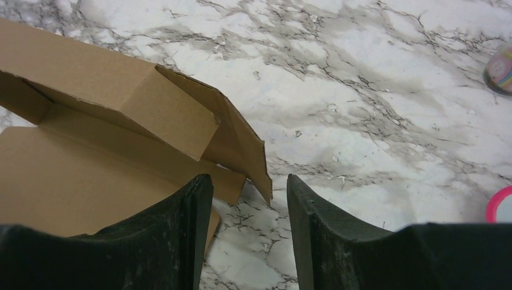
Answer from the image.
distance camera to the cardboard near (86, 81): 12 cm.
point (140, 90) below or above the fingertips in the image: Above.
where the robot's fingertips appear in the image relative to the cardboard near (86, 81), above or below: Below.
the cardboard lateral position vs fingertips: 7 cm left.
